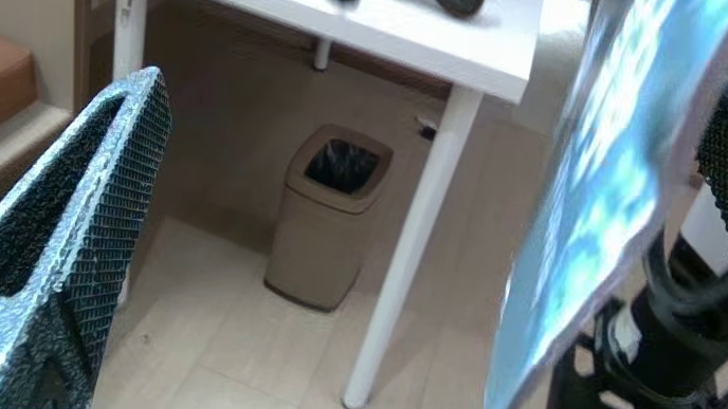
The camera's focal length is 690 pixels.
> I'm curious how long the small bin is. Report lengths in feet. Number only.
1.1
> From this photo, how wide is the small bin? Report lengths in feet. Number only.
0.5
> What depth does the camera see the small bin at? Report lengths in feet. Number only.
4.3
